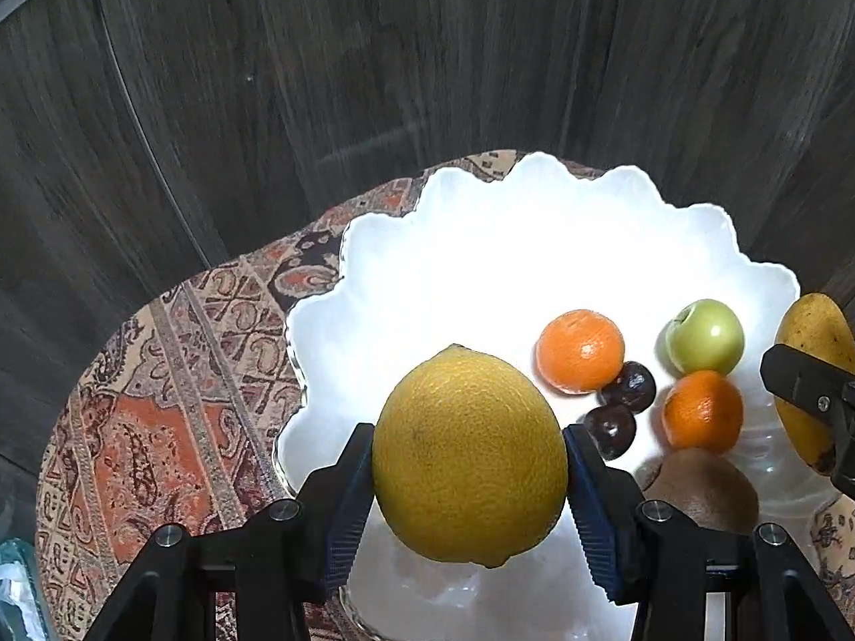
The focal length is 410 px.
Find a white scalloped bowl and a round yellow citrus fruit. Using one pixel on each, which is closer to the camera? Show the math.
White scalloped bowl: pixel (448, 248), depth ≈ 23.3 cm
Round yellow citrus fruit: pixel (469, 453), depth ≈ 8.8 cm
Comparison: 8.8 < 23.3
Answer: round yellow citrus fruit
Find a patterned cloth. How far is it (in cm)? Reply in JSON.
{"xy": [154, 408], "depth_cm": 20.5}
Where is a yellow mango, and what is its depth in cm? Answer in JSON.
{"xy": [809, 335], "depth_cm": 12.0}
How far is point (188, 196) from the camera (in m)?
0.261
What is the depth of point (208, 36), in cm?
18.2
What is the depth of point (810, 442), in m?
0.113
